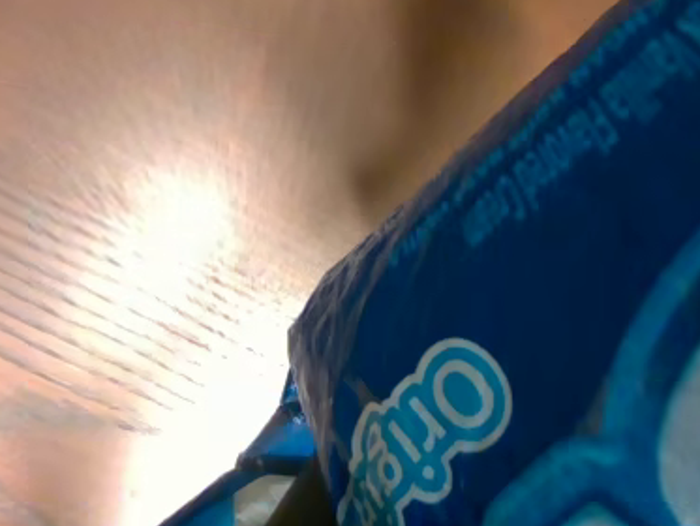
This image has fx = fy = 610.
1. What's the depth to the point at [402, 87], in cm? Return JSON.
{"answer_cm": 19}
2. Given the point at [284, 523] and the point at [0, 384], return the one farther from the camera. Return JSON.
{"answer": "point at [0, 384]"}
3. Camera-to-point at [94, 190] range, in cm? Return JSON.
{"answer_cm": 20}
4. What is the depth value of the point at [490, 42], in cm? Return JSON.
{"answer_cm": 19}
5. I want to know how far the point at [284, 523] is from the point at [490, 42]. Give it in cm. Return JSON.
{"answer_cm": 17}
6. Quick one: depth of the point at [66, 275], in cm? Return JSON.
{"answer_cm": 21}
